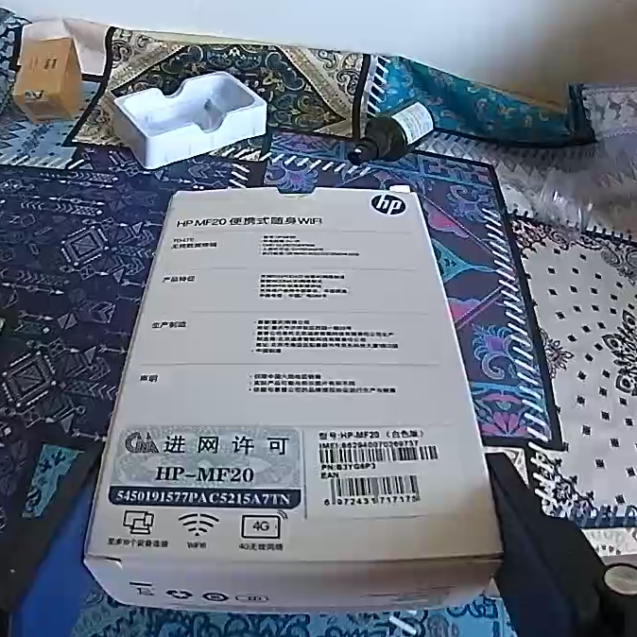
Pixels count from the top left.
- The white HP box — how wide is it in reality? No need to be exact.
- The white HP box is roughly 73 mm across.
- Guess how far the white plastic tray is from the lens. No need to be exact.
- As far as I can tell, the white plastic tray is 440 mm from the camera.
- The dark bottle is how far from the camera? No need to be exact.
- The dark bottle lies at roughly 432 mm from the camera.
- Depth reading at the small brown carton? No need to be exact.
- As far as I can tell, the small brown carton is 392 mm from the camera.
